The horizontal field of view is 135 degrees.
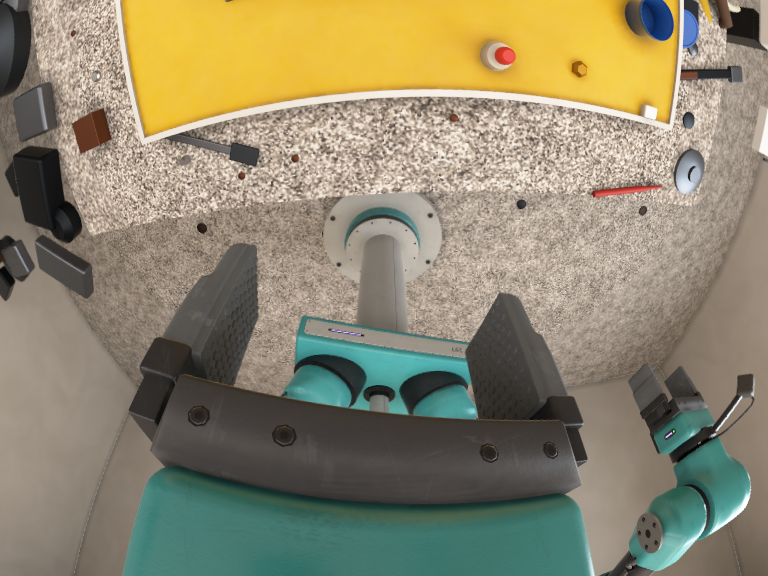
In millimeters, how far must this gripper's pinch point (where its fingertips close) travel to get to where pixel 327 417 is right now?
72

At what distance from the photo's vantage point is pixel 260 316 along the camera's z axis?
1.830 m

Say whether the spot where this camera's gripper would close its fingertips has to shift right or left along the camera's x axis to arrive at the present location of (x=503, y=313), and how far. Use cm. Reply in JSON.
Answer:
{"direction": "right", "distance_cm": 5.0}

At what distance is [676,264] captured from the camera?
1.574m

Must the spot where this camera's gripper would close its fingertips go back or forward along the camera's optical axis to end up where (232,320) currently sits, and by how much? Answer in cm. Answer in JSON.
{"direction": "back", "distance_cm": 3.4}

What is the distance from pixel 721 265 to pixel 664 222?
993mm

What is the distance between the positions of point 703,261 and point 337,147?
2.584 m

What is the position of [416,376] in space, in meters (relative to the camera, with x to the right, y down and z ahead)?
(0.083, 0.227, 0.816)

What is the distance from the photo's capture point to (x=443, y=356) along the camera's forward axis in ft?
2.601

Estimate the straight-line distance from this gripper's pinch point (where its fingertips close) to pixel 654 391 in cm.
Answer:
38.7

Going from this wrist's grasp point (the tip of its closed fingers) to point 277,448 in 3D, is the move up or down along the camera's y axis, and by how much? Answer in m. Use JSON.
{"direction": "down", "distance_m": 0.023}

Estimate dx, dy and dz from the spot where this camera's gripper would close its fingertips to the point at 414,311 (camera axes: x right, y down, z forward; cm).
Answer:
(17.3, 12.3, 167.0)

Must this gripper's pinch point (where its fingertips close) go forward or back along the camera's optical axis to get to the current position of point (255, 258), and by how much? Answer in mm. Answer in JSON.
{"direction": "back", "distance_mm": 19}

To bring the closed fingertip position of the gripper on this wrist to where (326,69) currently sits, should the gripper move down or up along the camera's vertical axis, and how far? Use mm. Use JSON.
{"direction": "up", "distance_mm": 356}

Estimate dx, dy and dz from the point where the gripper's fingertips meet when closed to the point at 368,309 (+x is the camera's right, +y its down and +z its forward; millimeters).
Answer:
(-43, 59, 866)

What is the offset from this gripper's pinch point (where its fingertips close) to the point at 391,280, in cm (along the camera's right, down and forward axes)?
(2.9, -3.2, 97.3)

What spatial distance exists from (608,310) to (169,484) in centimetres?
234.9

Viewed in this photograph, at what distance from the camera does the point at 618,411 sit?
207.6 cm

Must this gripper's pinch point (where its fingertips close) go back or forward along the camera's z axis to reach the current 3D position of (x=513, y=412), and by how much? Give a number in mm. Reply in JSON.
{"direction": "back", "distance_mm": 33}

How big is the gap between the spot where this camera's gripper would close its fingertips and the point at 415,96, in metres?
0.458
